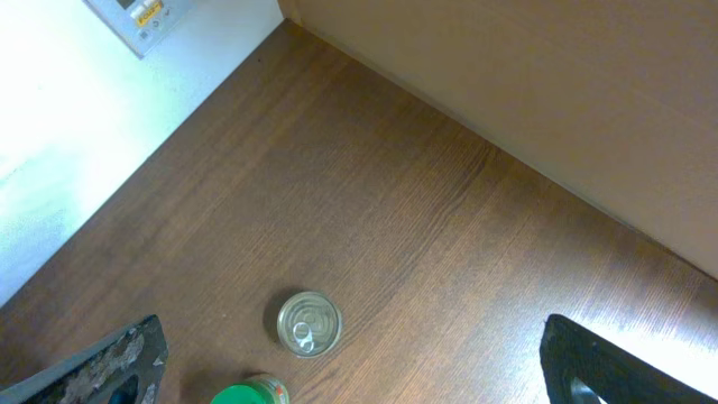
How far does the hand have to reach forward to get level with the small tin can @ (310, 324)?
a. 414 millimeters
b. 657 millimeters
c. 262 millimeters
d. 1040 millimeters
c
For alignment with the small tin can @ (310, 324), what lateral step should the arm take?
a. right 56 millimeters
b. left 56 millimeters
b
